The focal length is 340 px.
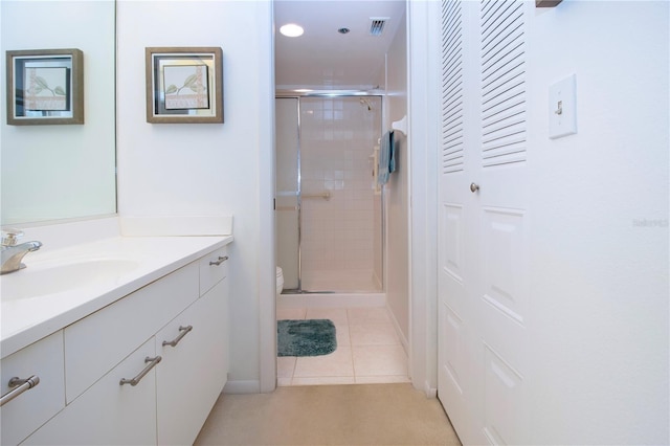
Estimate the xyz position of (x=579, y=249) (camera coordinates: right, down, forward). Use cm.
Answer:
(50, 5, 70)

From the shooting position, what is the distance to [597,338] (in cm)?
65

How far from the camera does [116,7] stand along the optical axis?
162 cm

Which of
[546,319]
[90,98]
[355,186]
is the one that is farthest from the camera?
[355,186]

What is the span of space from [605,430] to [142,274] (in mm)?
1051

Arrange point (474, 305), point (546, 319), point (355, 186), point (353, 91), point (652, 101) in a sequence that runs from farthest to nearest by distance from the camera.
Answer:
point (355, 186)
point (353, 91)
point (474, 305)
point (546, 319)
point (652, 101)

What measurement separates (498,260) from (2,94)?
5.36 feet

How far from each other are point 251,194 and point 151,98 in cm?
64

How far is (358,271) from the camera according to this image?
3.86 m

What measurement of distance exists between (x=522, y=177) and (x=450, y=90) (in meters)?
0.69

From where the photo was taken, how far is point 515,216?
37.2 inches

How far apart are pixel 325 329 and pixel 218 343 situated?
45.9 inches

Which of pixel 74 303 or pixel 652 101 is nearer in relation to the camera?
pixel 652 101

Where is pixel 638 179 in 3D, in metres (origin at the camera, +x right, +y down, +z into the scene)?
(0.49, -0.07, 0.56)

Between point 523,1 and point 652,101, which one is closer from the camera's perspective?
point 652,101

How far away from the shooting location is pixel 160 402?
98 centimetres

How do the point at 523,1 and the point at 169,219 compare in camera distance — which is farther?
the point at 169,219

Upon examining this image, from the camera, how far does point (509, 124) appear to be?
97 centimetres

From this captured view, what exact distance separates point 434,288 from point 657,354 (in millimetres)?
1108

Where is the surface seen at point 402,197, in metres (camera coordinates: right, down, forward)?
(0.45, -0.17, 2.26)

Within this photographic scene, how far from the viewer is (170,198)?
1.67 m

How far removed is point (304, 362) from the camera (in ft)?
6.61

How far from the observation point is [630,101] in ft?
1.86
